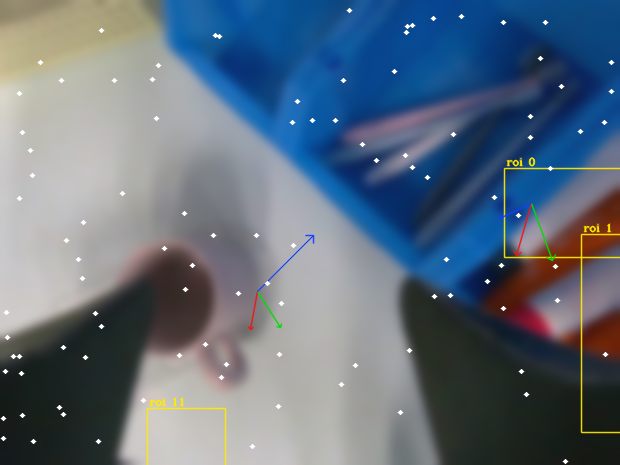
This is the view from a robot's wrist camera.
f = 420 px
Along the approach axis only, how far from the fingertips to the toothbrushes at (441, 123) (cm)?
About 21.3 centimeters.
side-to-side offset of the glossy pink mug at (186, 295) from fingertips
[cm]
Left by 8.6 centimeters.
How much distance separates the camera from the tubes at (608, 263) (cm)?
About 28.5 centimeters.
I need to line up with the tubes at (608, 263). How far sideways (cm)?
Right by 23.0 centimeters.
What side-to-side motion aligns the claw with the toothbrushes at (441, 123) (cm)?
Right by 13.9 centimeters.
